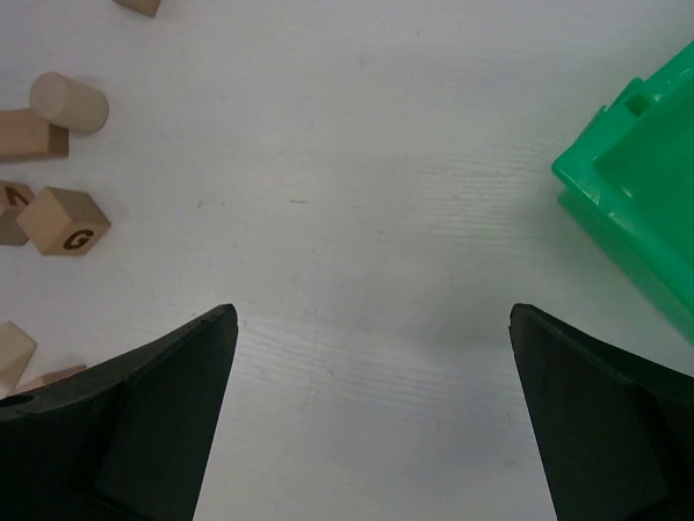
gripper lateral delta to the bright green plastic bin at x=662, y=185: right: 13.8 centimeters
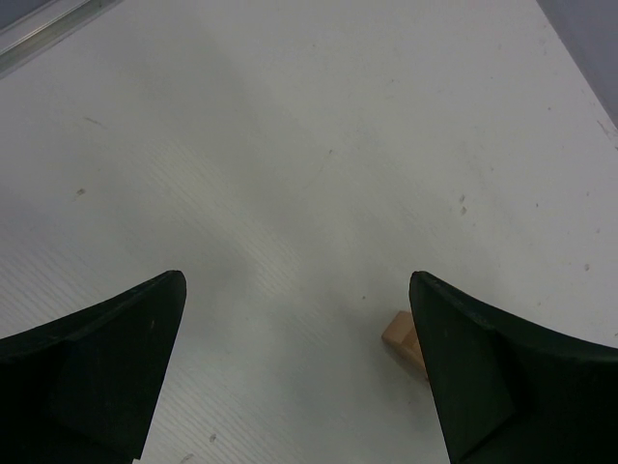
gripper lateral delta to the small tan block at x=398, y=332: right: 7.5 centimeters
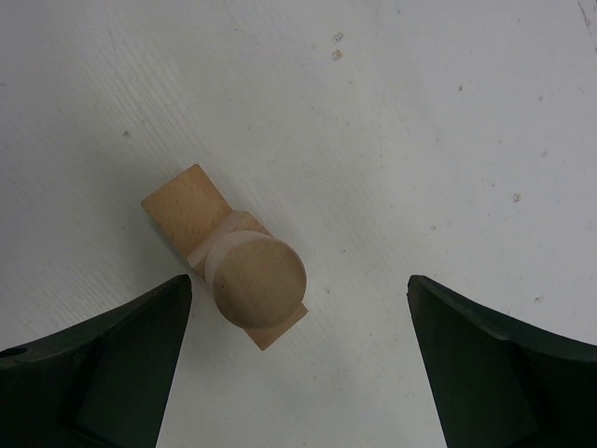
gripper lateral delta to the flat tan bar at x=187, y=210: left: 5.2 centimeters
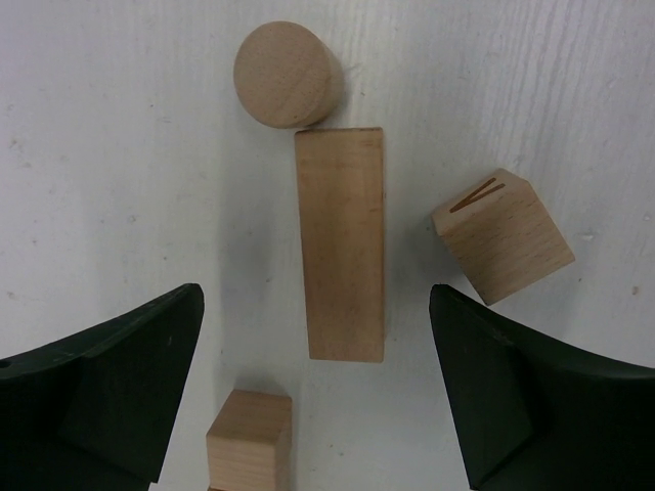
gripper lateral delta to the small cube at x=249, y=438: left: 2.7 centimeters
